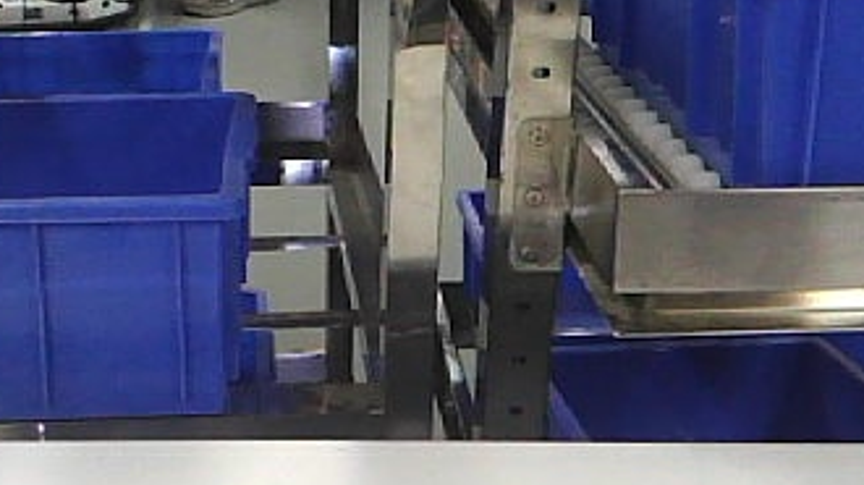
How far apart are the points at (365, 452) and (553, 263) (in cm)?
21.8
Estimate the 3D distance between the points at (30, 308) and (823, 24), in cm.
57.2
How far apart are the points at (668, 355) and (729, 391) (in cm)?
8.6
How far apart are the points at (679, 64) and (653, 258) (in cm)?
22.0
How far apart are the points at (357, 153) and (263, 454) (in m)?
0.842
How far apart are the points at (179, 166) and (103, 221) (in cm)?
33.2
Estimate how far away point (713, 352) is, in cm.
144.1
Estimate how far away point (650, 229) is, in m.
0.813
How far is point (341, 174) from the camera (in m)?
1.644
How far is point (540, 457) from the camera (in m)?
0.848
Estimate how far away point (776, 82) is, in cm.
80.9
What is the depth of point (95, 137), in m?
1.231
